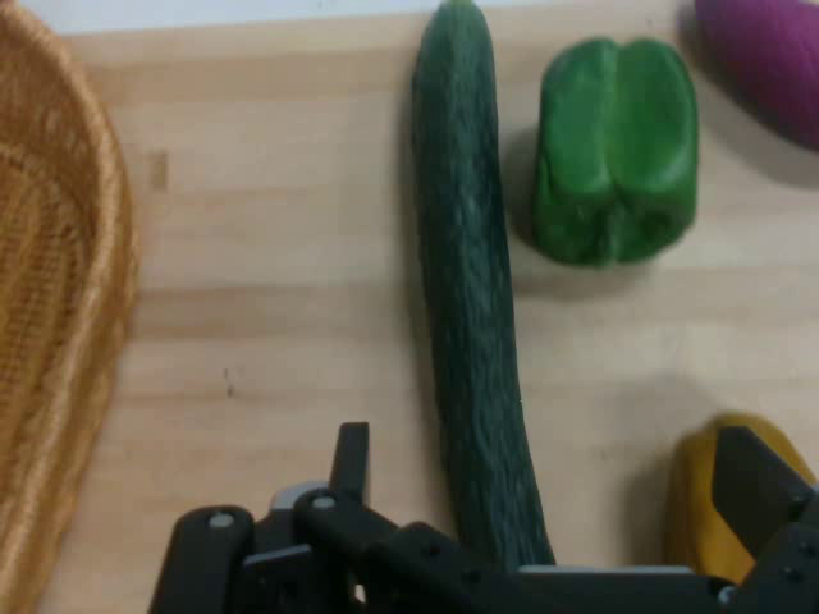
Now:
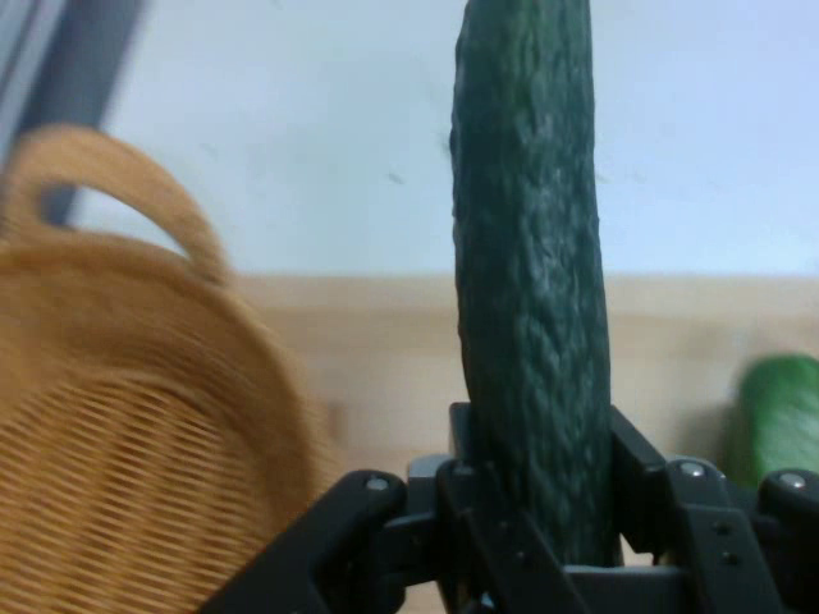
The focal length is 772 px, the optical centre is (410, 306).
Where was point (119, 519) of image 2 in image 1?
out of view
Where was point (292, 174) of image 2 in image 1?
out of view
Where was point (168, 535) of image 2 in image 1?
out of view
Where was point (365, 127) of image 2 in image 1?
out of view
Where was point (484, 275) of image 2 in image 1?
moved
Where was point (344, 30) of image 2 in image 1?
out of view
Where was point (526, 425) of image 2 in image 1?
moved
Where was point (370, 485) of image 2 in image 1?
on the gripper
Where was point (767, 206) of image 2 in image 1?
out of view
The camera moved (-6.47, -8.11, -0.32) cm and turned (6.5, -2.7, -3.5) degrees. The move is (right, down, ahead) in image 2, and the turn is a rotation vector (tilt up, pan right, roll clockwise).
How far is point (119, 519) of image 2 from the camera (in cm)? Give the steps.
Match in image 1: out of view, so can't triangulate
Estimated depth ≈ 35.1 cm
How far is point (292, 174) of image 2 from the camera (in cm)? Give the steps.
Match in image 1: out of view, so can't triangulate
Estimated depth ≈ 43.5 cm
